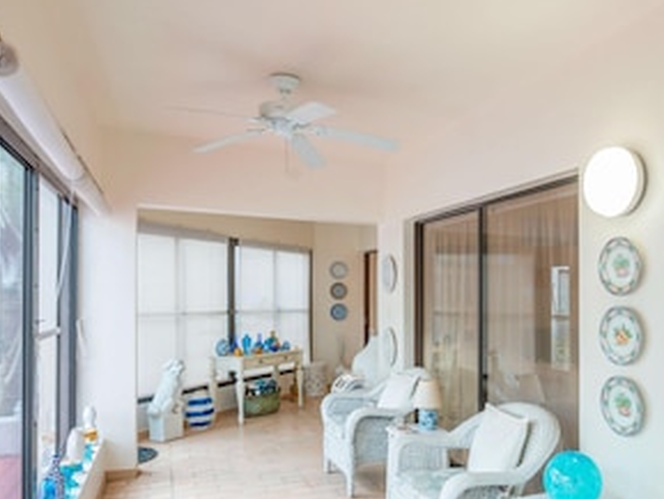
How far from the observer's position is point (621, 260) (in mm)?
2428

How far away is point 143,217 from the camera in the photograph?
682cm

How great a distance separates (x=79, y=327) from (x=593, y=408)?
3742 mm

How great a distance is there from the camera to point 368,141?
3337mm

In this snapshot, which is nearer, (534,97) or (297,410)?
(534,97)

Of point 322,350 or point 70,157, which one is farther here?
point 322,350

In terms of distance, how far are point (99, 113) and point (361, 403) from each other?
2.83 metres

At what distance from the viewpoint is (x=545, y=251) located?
3412 millimetres

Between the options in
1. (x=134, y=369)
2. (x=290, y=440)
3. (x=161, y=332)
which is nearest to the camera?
(x=134, y=369)

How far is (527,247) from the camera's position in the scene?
3.64 metres

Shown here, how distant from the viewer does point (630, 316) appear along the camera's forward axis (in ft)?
7.68

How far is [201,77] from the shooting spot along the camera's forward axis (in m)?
3.72

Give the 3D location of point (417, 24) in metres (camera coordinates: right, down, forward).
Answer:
(0.43, -1.03, 2.82)

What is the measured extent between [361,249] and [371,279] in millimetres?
467

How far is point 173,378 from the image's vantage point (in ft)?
19.1

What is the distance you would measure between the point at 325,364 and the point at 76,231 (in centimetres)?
432

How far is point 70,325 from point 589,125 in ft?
12.6

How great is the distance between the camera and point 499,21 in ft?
8.87

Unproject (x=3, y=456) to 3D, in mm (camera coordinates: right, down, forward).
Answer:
(-1386, 927, 2789)

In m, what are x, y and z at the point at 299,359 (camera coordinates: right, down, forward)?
(-0.35, 1.50, 7.80)

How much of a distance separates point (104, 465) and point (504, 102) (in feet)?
12.8

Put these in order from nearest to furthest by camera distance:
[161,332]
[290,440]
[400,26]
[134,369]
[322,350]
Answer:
[400,26] → [134,369] → [290,440] → [161,332] → [322,350]

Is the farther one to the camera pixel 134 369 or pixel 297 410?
pixel 297 410
